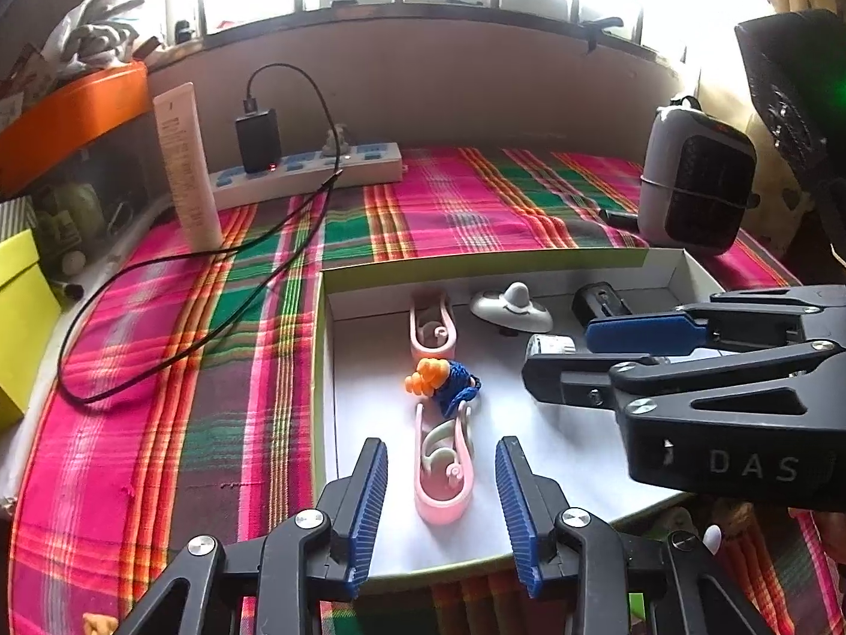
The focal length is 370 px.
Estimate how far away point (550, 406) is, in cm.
16.7
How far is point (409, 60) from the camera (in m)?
0.385
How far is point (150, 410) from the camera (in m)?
0.156
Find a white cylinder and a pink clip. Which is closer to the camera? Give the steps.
White cylinder: at (175, 111), depth ≈ 17.6 cm
Pink clip: at (442, 472), depth ≈ 12.9 cm
Depths: 12.9 < 17.6
Closer: pink clip
